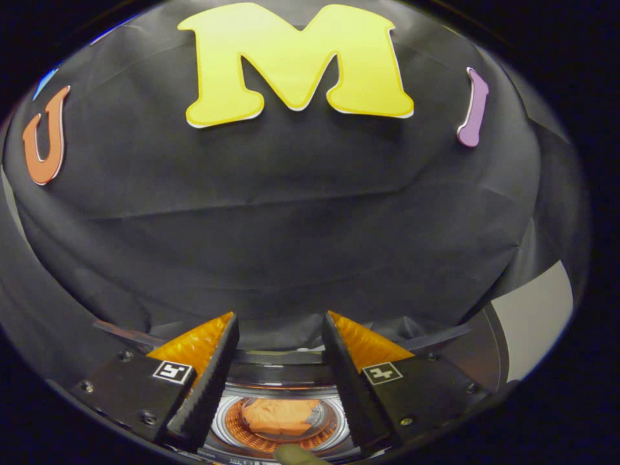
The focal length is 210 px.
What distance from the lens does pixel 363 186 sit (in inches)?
14.99

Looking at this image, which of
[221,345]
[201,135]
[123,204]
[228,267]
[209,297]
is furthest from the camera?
[209,297]

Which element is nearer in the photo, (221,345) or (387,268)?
(221,345)

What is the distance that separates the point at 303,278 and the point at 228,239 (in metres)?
0.248

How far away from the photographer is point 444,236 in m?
0.545

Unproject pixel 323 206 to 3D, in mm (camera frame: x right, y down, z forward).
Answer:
(27, -57, 401)

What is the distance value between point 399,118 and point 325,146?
15.4 cm

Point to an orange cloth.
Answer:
(279,414)

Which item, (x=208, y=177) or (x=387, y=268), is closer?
(x=208, y=177)

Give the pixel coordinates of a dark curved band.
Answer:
[279,356]

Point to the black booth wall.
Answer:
(279, 226)

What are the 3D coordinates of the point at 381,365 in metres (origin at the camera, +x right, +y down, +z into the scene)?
(0.035, 0.068, 0.070)

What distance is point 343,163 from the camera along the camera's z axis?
339 millimetres

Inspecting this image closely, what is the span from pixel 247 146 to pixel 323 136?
0.121m

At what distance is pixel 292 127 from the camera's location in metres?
0.278

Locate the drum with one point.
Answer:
(222, 423)

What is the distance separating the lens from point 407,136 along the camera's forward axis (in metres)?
0.313

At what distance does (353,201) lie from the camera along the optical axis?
15.88 inches

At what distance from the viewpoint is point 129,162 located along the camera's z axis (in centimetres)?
24.8

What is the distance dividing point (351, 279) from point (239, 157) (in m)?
0.491

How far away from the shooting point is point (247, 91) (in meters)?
0.215
